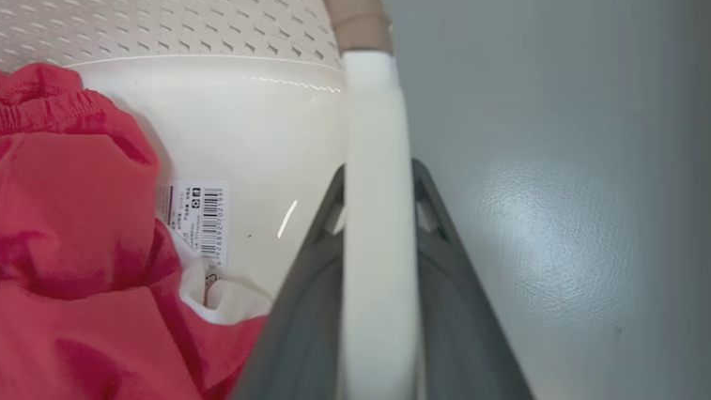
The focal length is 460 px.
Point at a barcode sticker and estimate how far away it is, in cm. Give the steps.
Location: (193, 201)
Opposite edges: (167, 223), (226, 223)
Size in pixels = 226 − 167 = 59 px
True size ≈ 2.9 cm
Distance from the camera = focal length × true size / size in pixels = 460 × 2.9 / 59 = 22.6 cm
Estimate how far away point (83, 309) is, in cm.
16.1
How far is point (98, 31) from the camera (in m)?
0.210
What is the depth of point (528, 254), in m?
0.206
